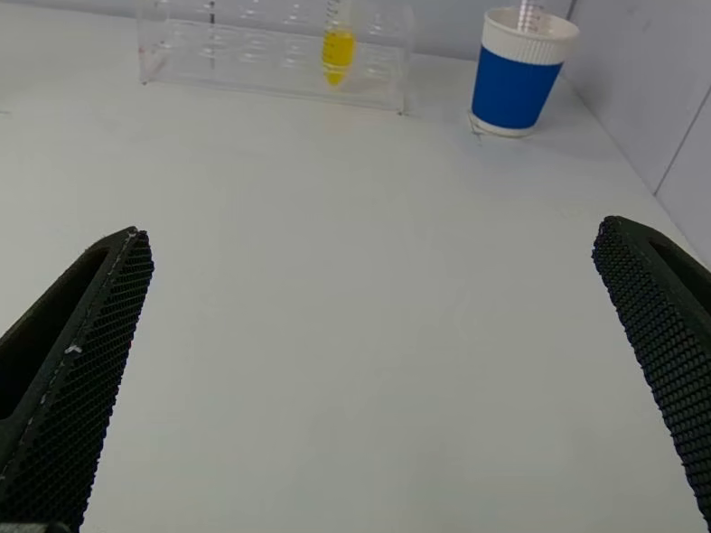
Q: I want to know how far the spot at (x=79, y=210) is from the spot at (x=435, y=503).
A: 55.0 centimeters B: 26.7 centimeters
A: B: 26.7 centimeters
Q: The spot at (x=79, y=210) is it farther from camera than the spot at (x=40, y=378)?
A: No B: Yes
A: B: Yes
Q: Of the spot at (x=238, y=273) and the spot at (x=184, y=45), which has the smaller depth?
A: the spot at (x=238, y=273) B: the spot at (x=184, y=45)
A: A: the spot at (x=238, y=273)
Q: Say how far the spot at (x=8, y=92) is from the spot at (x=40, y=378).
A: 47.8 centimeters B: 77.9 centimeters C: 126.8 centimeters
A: A: 47.8 centimeters
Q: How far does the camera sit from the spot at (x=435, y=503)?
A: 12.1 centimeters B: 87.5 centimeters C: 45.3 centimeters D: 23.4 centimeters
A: D: 23.4 centimeters
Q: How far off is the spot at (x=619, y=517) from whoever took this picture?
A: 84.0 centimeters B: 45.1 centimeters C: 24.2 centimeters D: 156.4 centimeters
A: C: 24.2 centimeters
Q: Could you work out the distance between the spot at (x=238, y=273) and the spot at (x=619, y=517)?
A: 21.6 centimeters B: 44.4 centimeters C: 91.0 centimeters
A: A: 21.6 centimeters
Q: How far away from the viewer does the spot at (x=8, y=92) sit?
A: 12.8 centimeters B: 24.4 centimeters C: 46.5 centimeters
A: C: 46.5 centimeters
